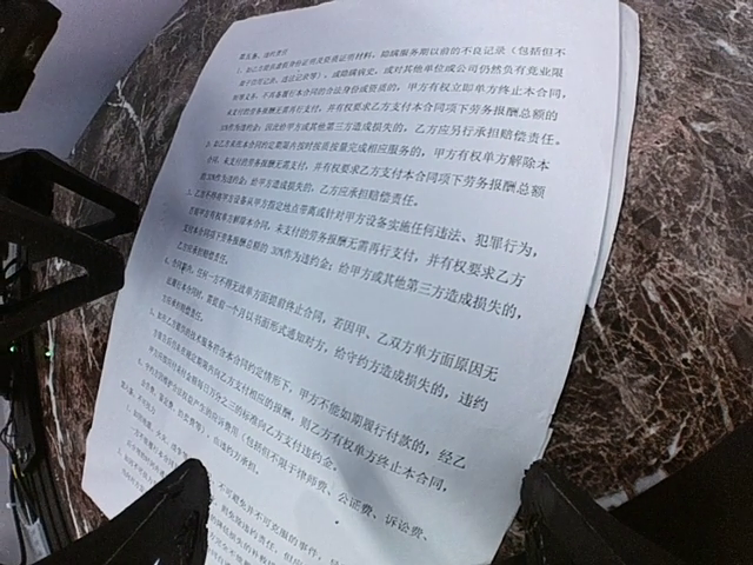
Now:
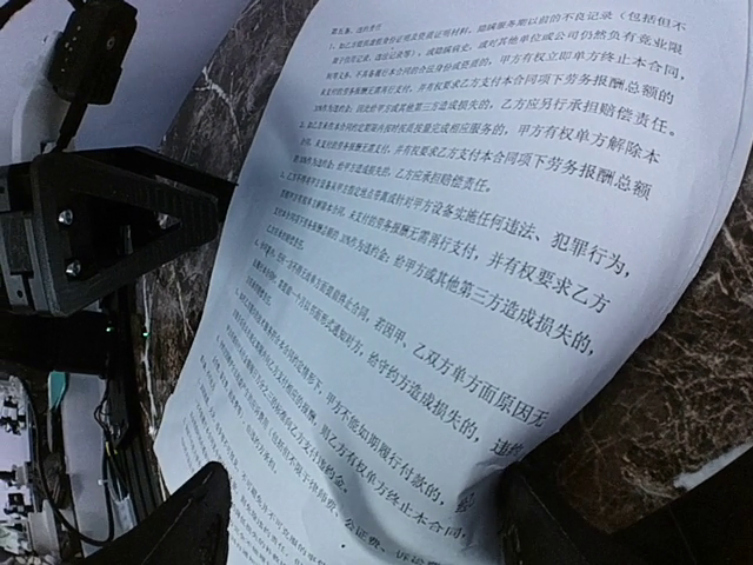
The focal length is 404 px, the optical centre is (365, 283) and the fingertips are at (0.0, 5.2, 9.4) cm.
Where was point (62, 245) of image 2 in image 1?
out of view
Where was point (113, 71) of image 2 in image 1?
[26, 76]
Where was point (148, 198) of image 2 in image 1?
[55, 241]
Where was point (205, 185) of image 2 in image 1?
[113, 207]
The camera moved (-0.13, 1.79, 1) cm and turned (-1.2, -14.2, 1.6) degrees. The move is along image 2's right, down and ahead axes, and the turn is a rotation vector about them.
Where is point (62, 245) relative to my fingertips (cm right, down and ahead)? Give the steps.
In image 1: out of view, so can't triangulate
Depth by eye ≈ 13.1 cm
Right of the camera ≈ -12.2 cm
Down from the camera ≈ -1.5 cm
Offset = (right, down, depth) − fingertips = (-12.2, -1.5, 13.1) − (0.0, 5.2, 9.4) = (-12.2, -6.7, 3.7) cm
Between the fingers? no
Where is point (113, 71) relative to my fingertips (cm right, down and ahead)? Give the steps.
In image 1: (26, 76)
Lens distortion: too large to triangulate
Depth by eye ≈ 15.5 cm
Right of the camera ≈ -12.6 cm
Down from the camera ≈ -10.6 cm
Offset = (right, down, depth) − fingertips = (-12.6, -10.6, 15.5) − (0.0, 5.2, 9.4) = (-12.6, -15.8, 6.1) cm
Between the fingers? no
